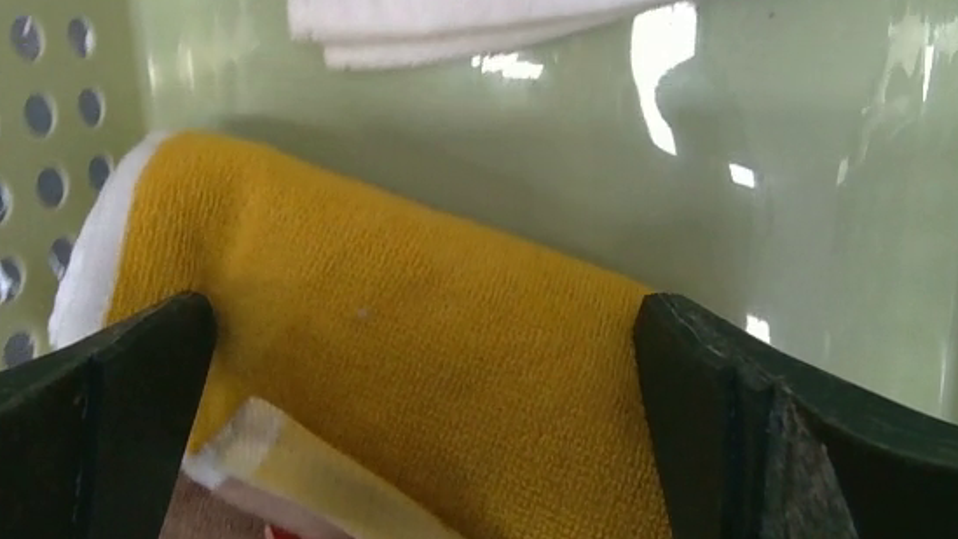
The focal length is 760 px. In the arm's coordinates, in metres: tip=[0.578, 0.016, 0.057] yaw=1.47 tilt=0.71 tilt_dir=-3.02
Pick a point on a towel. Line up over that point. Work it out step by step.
Towel: at (428, 341)
Going straight down, the gripper lands at: (421, 306)
Offset right in the image ≈ 0.003 m
Offset up in the image ≈ -0.004 m
Image right, in the arm's axes = (cos(yaw), sin(yaw)) = (cos(1.47), sin(1.47)) = (0.101, 0.995)
Image up, in the arm's axes = (-sin(yaw), cos(yaw)) = (-0.995, 0.101)
Move = offset right * image right + offset up * image up = 0.003 * (0.101, 0.995) + (-0.004) * (-0.995, 0.101) = (0.004, 0.003) m
New position = tip + move = (0.578, 0.016) + (0.004, 0.003) = (0.582, 0.019) m
Distance to move = sqrt(0.004^2 + 0.003^2) = 0.005 m
Lined up before moving (within 0.02 m)? 0.005 < 0.02, so yes
